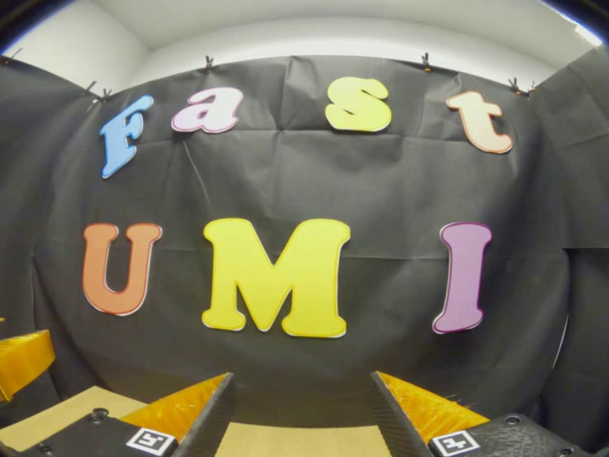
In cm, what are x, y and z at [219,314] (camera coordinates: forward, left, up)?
(58.2, 20.4, -22.7)

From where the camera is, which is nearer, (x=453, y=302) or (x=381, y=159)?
(x=453, y=302)

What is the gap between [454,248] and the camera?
57.7cm

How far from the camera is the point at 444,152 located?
2.137 feet

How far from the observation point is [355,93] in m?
0.721

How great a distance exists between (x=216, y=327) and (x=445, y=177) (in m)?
0.726

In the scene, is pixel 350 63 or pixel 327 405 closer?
pixel 327 405

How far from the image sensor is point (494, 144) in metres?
0.628

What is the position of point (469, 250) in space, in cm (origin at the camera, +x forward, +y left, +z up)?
(57.3, -40.7, -4.8)

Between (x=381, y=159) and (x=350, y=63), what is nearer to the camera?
(x=381, y=159)

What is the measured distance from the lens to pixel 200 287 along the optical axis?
0.599 metres

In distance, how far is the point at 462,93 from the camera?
685mm

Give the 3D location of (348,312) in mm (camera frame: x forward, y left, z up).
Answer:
(568, -100, -211)

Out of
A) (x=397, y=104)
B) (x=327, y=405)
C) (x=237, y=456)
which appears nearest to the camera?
(x=237, y=456)

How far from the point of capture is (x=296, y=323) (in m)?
0.568

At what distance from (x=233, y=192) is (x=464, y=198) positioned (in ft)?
1.958

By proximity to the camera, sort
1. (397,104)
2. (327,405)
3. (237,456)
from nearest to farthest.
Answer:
1. (237,456)
2. (327,405)
3. (397,104)

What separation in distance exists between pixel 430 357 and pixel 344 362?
0.725ft

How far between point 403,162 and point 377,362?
574mm

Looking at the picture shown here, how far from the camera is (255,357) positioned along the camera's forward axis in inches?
21.64

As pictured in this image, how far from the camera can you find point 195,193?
65.6 centimetres

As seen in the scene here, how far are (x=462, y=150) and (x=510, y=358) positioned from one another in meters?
0.689

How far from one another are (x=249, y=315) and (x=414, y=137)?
69.1 centimetres
